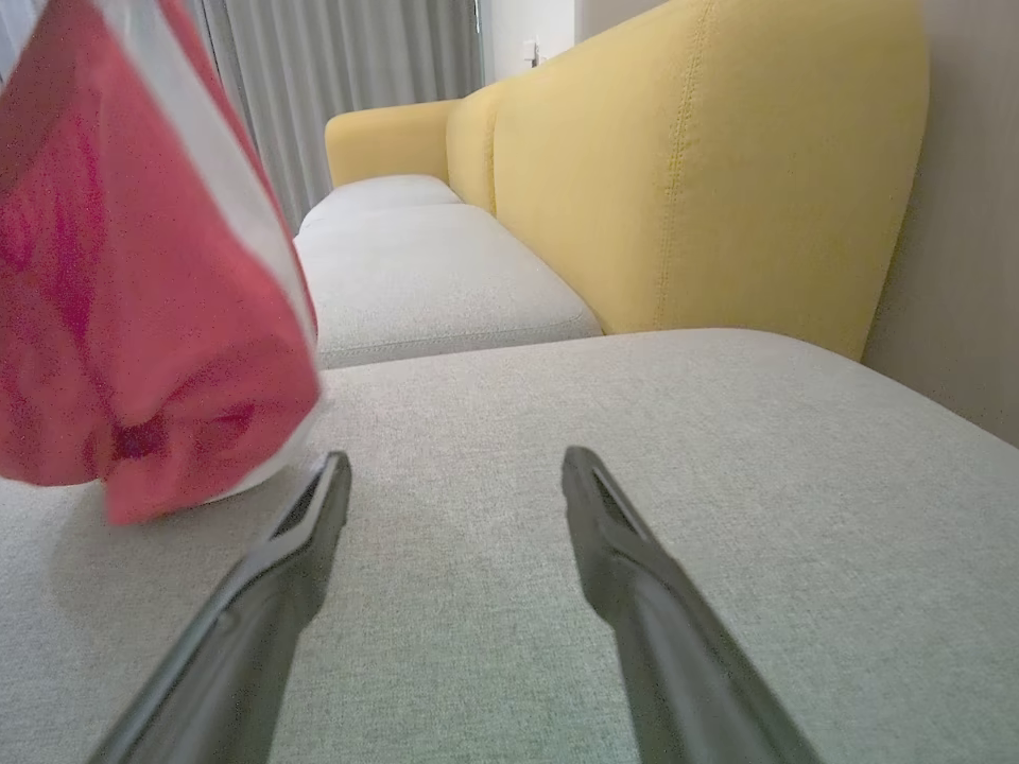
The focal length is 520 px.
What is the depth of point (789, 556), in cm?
23.3
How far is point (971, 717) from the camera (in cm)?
16.9
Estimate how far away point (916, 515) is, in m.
0.25
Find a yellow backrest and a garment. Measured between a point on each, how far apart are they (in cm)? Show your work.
Yellow backrest: pixel (725, 159), depth ~ 52.9 cm
Garment: pixel (119, 317), depth ~ 20.2 cm
Gap in the image plane ~ 47.2 cm
Depth gap = 52.9 - 20.2 = 32.7 cm
Total distance = sqrt(gap in the image plane**2 + depth gap**2) = sqrt(47.2**2 + 32.7**2) = 57.4 cm
